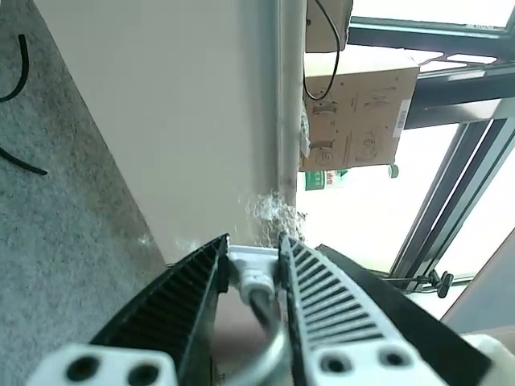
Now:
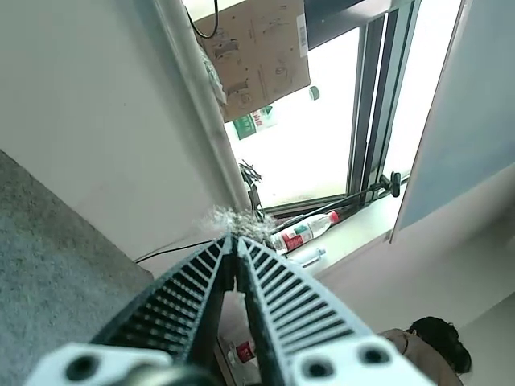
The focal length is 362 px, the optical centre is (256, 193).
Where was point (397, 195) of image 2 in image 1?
[443, 296]
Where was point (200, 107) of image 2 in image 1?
[282, 152]
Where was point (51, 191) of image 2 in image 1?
[124, 180]
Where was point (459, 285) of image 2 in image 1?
out of view
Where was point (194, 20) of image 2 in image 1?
[307, 76]
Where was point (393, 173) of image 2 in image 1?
[445, 273]
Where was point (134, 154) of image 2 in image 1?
[207, 173]
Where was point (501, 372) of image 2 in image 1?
out of view
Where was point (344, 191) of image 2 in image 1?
[388, 270]
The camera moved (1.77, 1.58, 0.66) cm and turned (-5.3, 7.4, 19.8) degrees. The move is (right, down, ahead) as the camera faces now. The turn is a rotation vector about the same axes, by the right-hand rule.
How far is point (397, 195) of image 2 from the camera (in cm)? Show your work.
In image 1: (443, 296)
Lens distortion: small
Corrected for the turn = (443, 296) rotated by (5.3, -7.4, -19.8) degrees = (402, 200)
Parallax in x = 402 - 397 = 5 px, too small to triangulate
Depth by eye ≈ 94.6 cm
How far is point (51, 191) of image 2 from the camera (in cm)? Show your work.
In image 1: (124, 180)
Lens distortion: small
Corrected for the turn = (124, 180) rotated by (5.3, -7.4, -19.8) degrees = (66, 202)
Parallax in x = 66 - 51 = 15 px
Pixels from centre = 66 - 256 = -190 px
Depth = (focal length · move right - pixels from centre · move ahead) / parallax = (362 · 1.77 - (-190) · 0.66) / 15 = (640.74 - (-125.4)) / 15 = 766.14 / 15 = 51.1 cm
